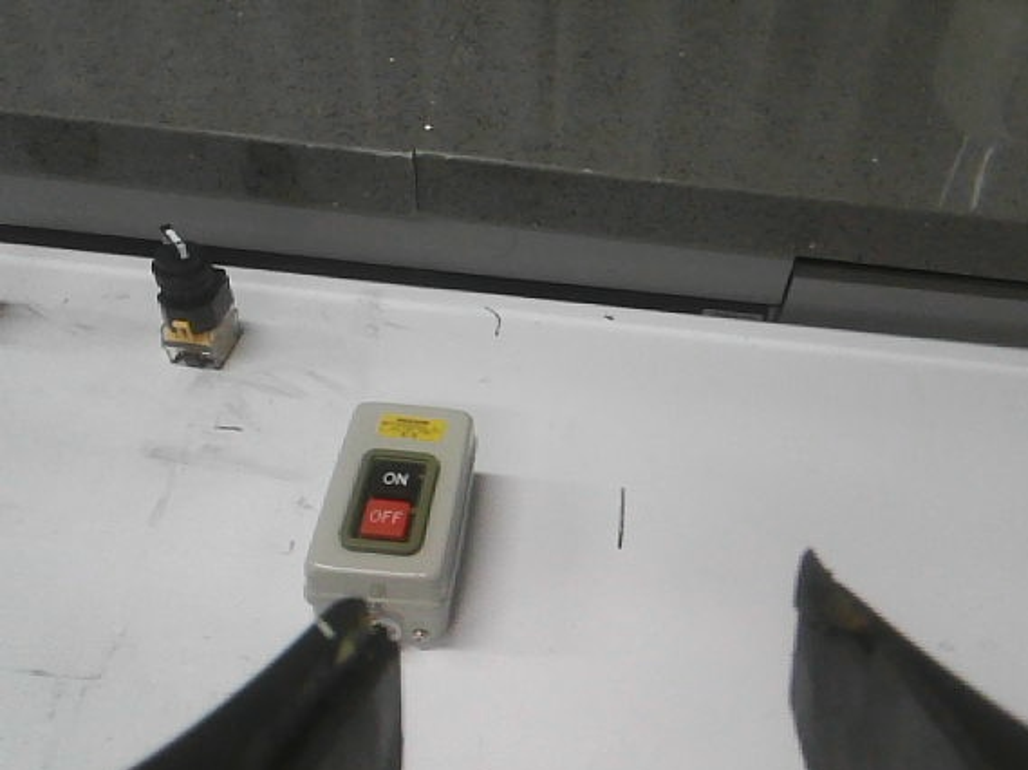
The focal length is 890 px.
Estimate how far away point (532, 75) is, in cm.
56.2
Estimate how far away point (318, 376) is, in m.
0.49
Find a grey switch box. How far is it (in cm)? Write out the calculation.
Position in the image: (391, 523)
Edge pixels: (323, 507), (463, 531)
Size in pixels = √((463 − 323)² + (531 − 507)²) = 142 px
Actual size ≈ 5.9 cm
Distance from the camera = focal length × actual size / size in pixels = 890 × 5.9 / 142 = 37.0 cm
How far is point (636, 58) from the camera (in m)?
0.59
